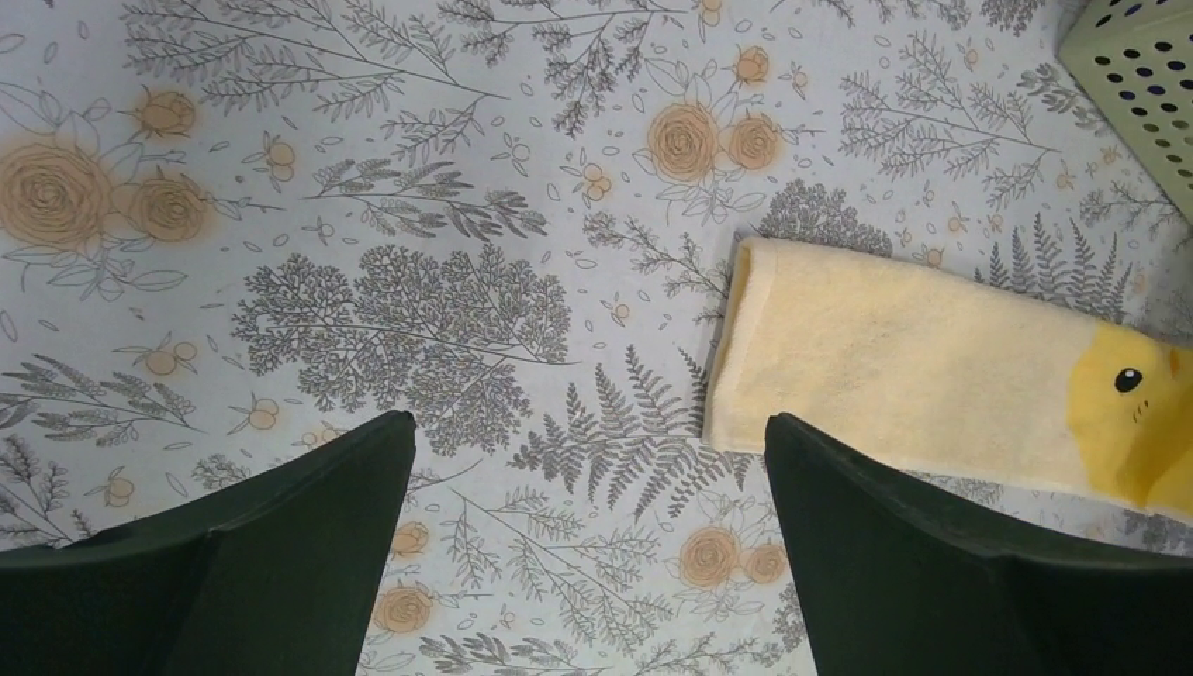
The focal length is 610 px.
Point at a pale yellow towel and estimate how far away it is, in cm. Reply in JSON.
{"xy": [975, 383], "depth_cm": 39.5}
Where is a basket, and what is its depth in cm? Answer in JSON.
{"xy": [1128, 41], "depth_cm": 33.5}
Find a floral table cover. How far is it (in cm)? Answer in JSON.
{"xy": [366, 207], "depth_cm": 27.7}
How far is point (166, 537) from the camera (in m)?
0.073
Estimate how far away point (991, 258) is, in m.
0.382
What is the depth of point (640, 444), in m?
0.336
